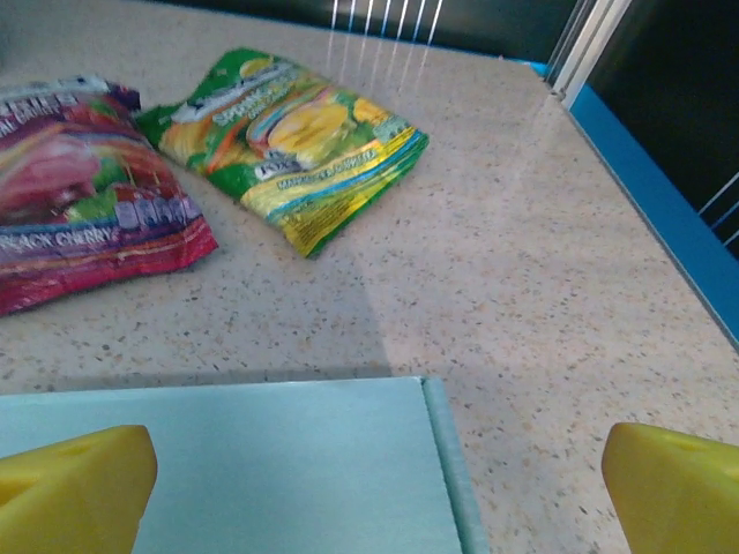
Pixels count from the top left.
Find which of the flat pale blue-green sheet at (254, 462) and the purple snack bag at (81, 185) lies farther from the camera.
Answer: The purple snack bag
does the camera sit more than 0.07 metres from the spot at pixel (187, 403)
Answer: Yes
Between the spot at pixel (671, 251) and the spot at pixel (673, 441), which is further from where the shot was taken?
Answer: The spot at pixel (671, 251)
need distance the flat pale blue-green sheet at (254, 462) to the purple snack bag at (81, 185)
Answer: Approx. 0.147 metres
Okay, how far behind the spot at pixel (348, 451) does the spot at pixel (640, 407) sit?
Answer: Approx. 0.085 metres
